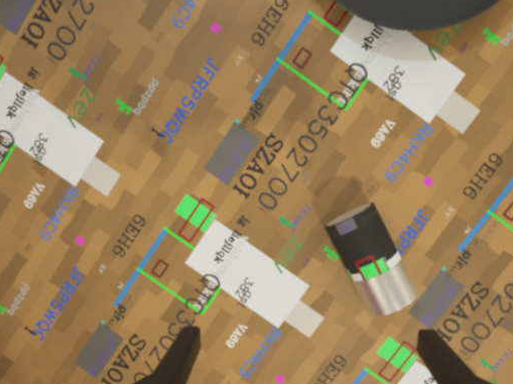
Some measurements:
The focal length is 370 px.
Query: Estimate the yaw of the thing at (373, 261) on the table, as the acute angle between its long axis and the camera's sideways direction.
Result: ~62 deg
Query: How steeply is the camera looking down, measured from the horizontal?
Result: ~83 deg
